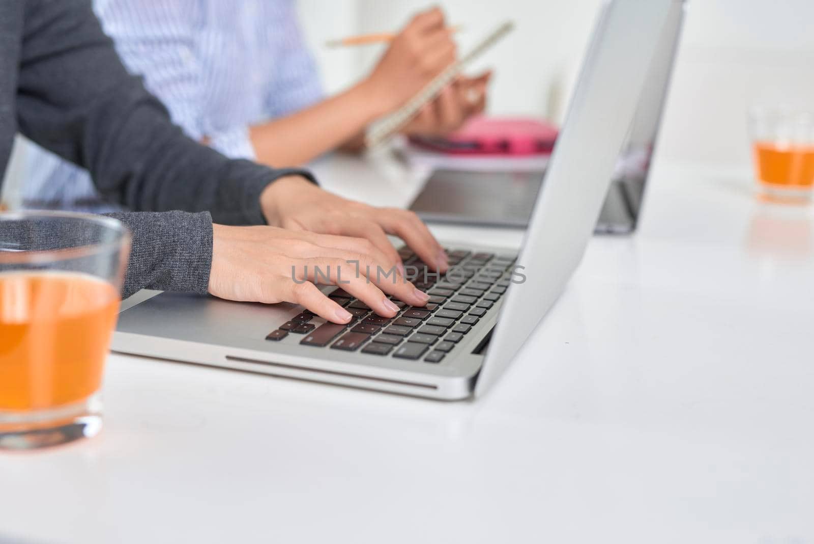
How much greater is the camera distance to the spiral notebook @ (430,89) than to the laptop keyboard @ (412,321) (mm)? Looks like 594 millimeters.
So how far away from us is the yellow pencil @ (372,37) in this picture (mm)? Roughly 1593 millimeters from the viewpoint.
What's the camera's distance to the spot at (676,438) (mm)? The depth is 892 millimeters.
